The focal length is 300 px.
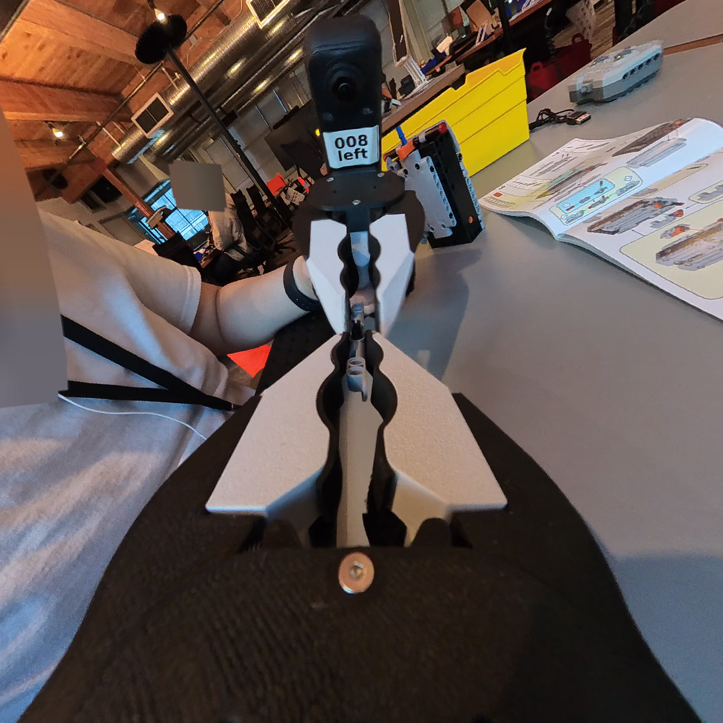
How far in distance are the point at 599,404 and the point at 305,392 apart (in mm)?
142

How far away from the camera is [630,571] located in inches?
4.10

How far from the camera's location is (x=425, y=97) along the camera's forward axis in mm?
1344

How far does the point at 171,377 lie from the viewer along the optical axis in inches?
10.98

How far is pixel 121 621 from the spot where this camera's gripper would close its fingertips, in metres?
0.124

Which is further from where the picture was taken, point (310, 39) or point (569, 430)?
point (310, 39)

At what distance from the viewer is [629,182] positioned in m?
0.236

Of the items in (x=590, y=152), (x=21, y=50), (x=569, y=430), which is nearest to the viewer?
(x=569, y=430)

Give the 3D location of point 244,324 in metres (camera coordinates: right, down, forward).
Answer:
(-0.154, -0.048, 0.398)

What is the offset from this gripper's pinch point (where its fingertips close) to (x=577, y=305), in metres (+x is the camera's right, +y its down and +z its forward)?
(0.140, -0.023, 0.041)

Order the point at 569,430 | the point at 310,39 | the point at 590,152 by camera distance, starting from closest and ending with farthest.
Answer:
the point at 569,430 < the point at 310,39 < the point at 590,152

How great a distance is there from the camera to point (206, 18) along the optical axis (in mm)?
4263

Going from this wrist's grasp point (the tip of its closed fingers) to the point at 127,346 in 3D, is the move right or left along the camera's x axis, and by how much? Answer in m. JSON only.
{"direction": "left", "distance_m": 0.210}

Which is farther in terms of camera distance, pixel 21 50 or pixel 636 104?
pixel 21 50

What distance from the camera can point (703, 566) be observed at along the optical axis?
9.7cm

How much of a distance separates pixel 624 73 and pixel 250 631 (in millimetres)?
590

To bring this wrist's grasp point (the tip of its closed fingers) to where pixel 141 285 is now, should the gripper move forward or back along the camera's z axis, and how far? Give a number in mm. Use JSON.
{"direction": "forward", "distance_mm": 187}

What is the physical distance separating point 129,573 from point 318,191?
24.2cm

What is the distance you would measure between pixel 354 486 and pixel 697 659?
14.4 cm

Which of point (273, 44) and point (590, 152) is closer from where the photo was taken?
point (590, 152)

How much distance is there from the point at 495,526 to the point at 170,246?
2681 millimetres

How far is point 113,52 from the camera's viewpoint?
3.751 m

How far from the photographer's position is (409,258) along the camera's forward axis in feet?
0.608

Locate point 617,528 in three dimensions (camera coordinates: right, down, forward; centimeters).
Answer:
(9.5, 6.2, 11.3)

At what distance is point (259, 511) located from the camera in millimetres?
64

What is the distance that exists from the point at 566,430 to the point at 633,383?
0.038 metres

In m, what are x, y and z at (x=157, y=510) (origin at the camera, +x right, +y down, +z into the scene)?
(-0.043, 0.031, 0.063)
